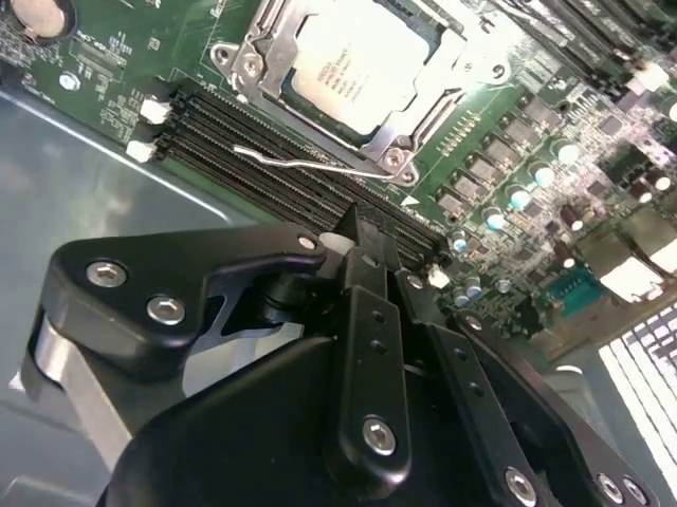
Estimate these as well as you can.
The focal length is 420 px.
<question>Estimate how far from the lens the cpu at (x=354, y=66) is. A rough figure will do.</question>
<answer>6 in</answer>
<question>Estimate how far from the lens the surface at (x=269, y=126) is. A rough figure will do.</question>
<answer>7 in</answer>
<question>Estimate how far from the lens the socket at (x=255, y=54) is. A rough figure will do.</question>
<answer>6 in</answer>
